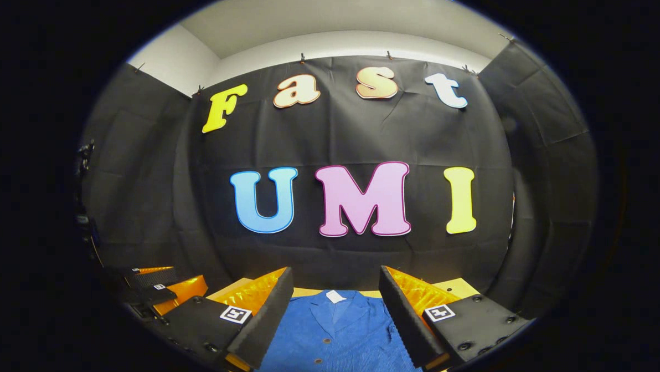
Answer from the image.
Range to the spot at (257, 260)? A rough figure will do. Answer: 732 millimetres.
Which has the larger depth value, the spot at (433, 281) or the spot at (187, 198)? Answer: The spot at (187, 198).
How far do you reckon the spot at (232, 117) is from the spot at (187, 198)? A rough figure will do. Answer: 553 millimetres.
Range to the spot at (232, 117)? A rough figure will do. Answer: 773 millimetres.
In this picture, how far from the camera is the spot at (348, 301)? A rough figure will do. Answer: 552 millimetres.
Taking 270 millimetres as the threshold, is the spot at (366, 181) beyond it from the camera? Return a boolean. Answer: True
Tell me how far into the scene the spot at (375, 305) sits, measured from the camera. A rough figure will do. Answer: 501 millimetres.
